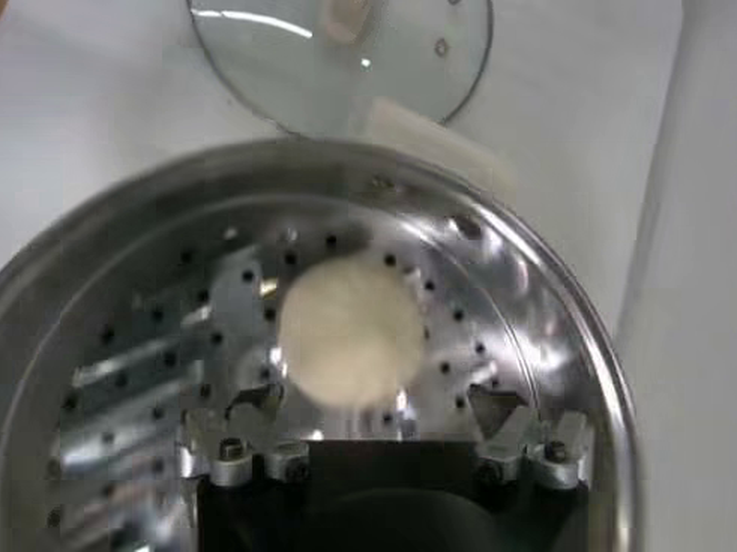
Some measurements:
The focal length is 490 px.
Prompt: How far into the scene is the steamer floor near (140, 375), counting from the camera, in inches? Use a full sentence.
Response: The camera is separated from the steamer floor near (140, 375) by 9.4 in.

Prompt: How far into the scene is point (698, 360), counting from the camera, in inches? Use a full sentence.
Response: The camera is separated from point (698, 360) by 16.8 in.

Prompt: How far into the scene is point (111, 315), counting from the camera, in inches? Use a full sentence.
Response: The camera is separated from point (111, 315) by 9.3 in.

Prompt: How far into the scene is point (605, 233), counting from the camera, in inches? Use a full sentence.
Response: The camera is separated from point (605, 233) by 19.3 in.

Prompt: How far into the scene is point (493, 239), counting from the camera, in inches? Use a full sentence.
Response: The camera is separated from point (493, 239) by 9.2 in.

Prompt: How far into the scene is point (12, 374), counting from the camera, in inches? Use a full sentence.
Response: The camera is separated from point (12, 374) by 7.9 in.

